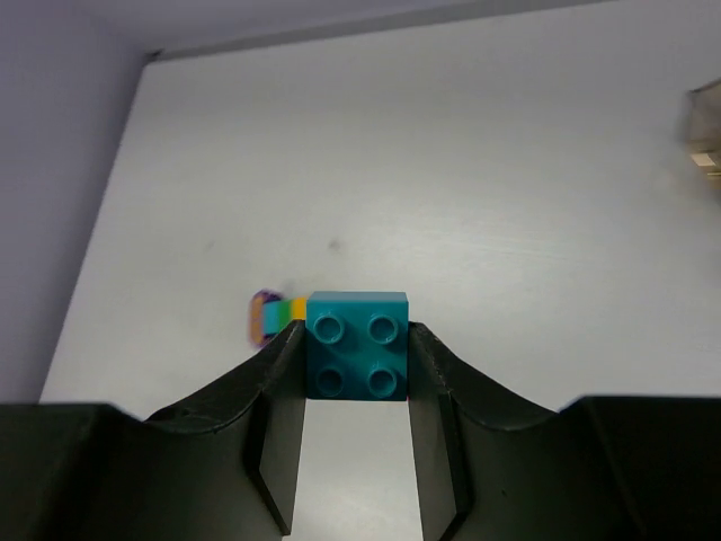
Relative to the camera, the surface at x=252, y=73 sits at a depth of 24 inches.
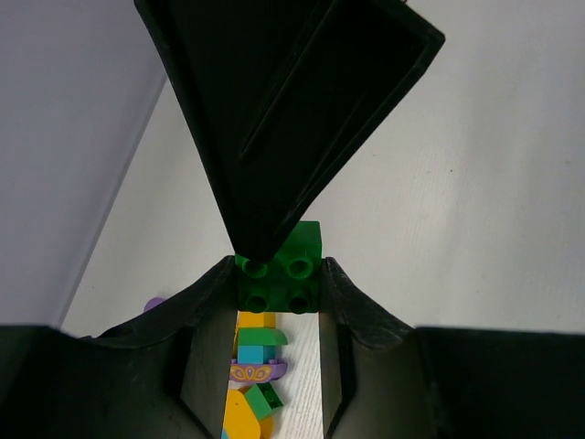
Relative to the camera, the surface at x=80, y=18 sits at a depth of 21 inches.
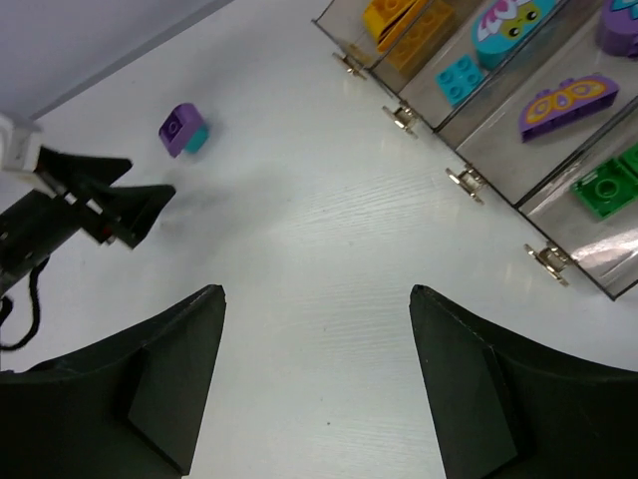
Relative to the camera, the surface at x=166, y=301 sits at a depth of 20 inches.
